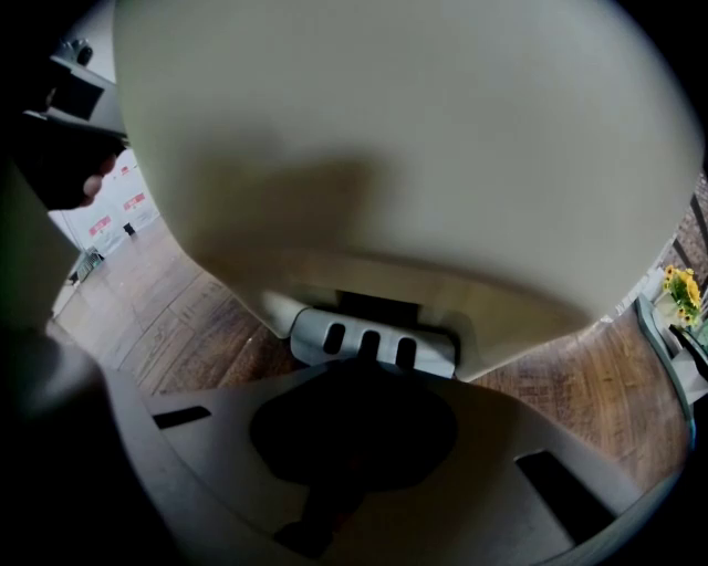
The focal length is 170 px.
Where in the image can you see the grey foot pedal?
(373, 339)

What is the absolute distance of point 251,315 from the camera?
0.486ft

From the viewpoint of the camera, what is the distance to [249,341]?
128 millimetres

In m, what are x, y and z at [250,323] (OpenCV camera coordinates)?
(-0.098, 0.041, 0.141)

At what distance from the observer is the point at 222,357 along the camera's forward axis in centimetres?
11.5

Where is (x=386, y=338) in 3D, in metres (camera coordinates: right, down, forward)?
(0.022, 0.039, 0.108)

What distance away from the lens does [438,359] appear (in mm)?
103

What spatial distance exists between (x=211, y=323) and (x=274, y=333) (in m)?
0.085

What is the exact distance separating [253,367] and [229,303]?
88 mm

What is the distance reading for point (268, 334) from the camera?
0.437 feet

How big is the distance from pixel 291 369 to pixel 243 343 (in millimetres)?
53

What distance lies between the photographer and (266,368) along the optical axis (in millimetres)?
112

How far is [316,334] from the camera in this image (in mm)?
115

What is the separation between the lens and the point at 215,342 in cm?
12.5
